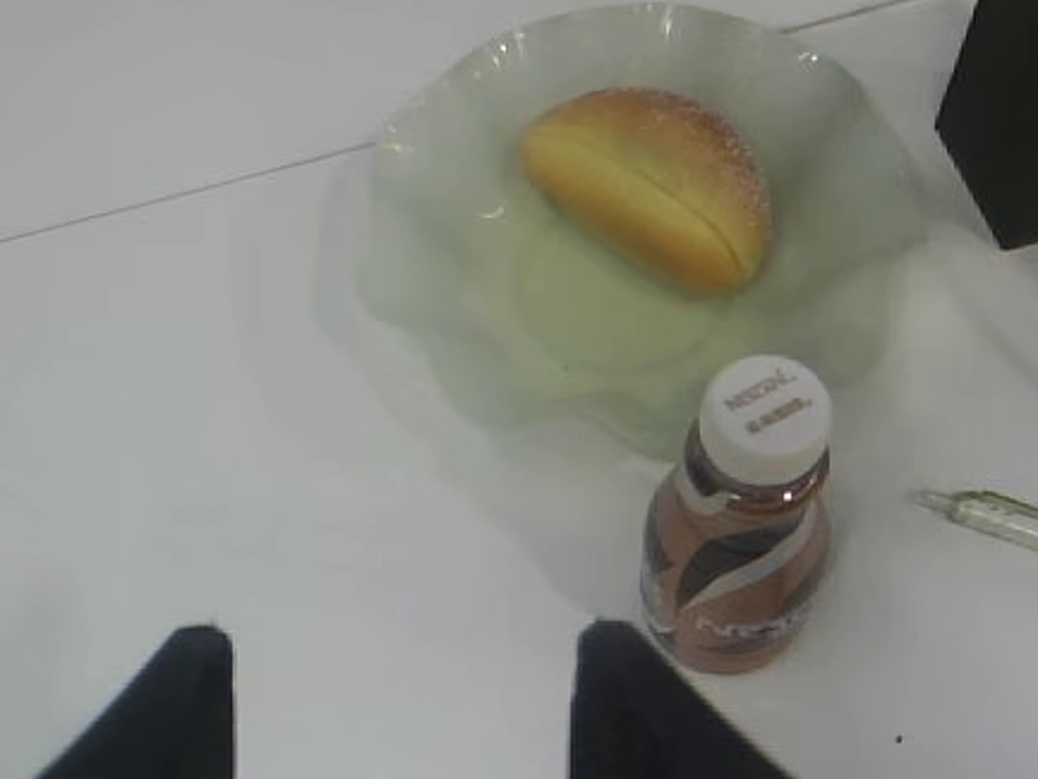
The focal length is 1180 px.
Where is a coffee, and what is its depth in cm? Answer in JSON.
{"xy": [741, 521], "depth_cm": 32.8}
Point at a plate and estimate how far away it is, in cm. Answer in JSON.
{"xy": [425, 267], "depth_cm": 50.4}
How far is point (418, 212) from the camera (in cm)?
51.3
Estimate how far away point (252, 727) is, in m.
0.452
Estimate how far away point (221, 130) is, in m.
0.600
